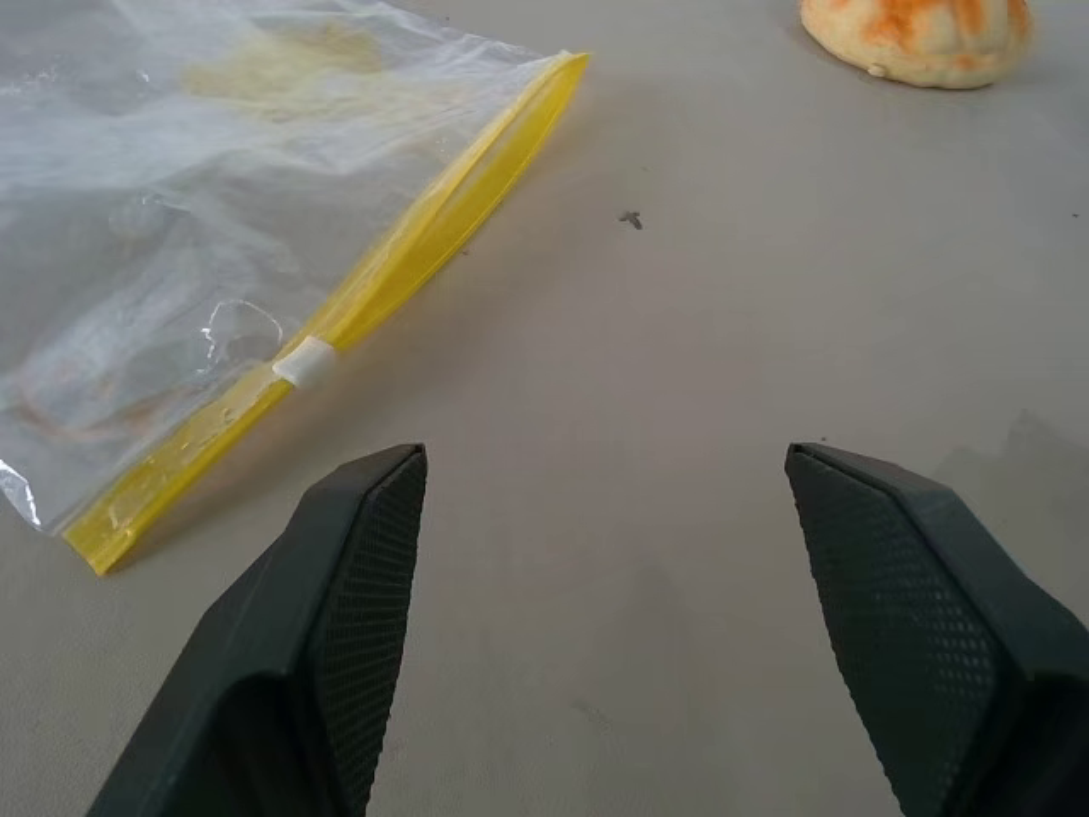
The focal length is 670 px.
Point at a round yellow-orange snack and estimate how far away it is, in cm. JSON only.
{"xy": [943, 43], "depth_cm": 28.0}
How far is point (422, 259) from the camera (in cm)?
17.7
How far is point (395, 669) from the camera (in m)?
0.08
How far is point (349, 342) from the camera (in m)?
0.16
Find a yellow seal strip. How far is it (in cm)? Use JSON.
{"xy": [376, 276], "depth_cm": 16.3}
